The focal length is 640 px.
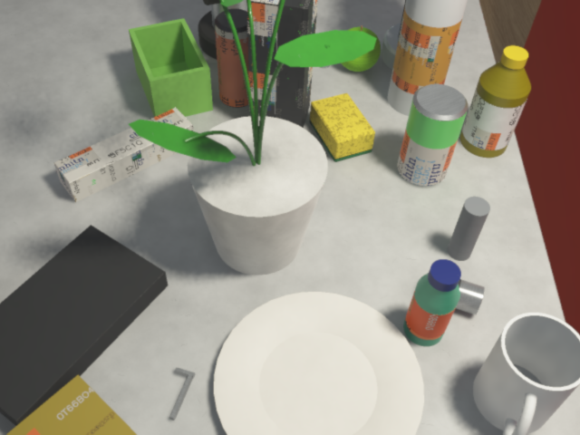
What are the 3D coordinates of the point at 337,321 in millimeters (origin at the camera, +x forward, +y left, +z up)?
(693, -52, -113)

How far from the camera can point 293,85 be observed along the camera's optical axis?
82.2 centimetres

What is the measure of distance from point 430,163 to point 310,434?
14.50 inches

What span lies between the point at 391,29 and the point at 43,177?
0.57m

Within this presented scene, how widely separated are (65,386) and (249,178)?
0.27m

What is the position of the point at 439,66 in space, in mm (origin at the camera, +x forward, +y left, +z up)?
(861, -203, 204)

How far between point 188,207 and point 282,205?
20.6cm

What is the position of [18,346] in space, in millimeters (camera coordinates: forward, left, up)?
(639, 274, -130)

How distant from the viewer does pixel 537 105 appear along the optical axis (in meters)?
1.69

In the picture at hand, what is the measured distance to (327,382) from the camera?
65.3 centimetres

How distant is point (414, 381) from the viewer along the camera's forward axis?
647mm

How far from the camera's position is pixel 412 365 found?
65.8cm

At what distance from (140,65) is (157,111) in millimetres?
76

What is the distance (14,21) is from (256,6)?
0.52 m

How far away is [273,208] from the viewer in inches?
24.82

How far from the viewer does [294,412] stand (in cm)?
63.2

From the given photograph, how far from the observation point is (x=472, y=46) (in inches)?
40.96

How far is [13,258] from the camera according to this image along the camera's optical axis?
74.2 centimetres
